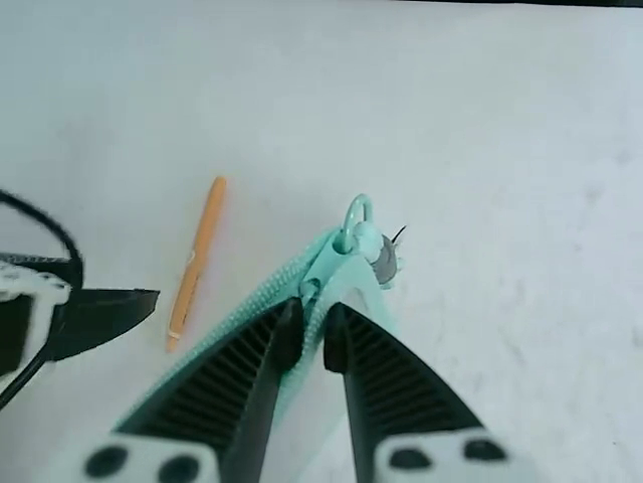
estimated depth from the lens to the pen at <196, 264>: 339 mm
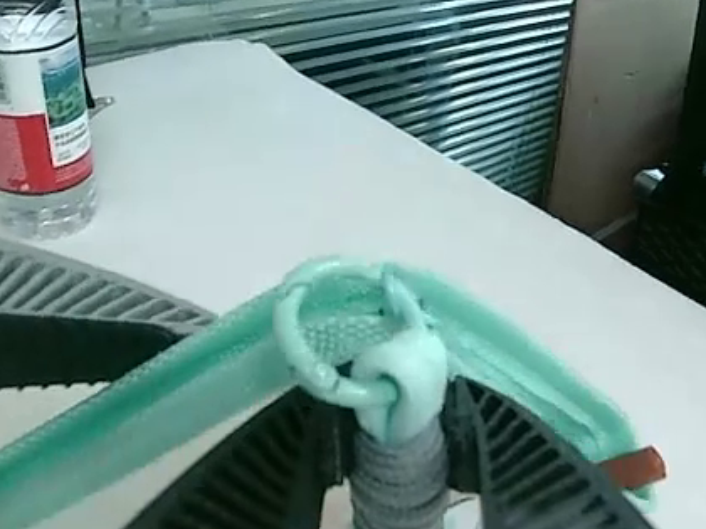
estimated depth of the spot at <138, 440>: 140 mm
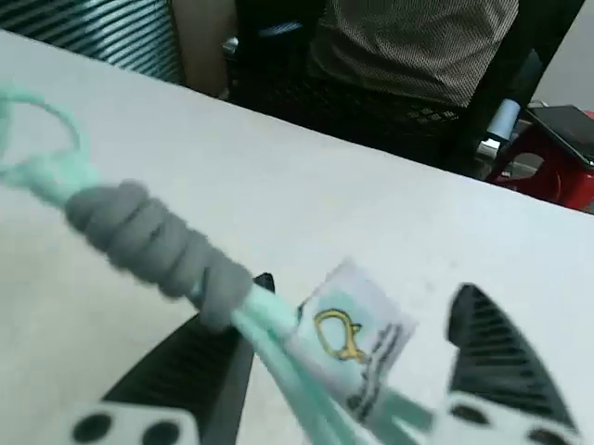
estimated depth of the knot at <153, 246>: 94 mm
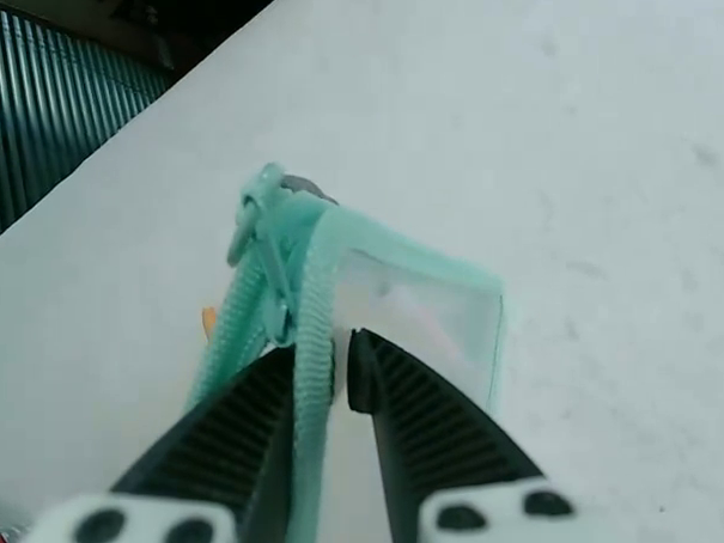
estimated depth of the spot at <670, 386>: 241 mm
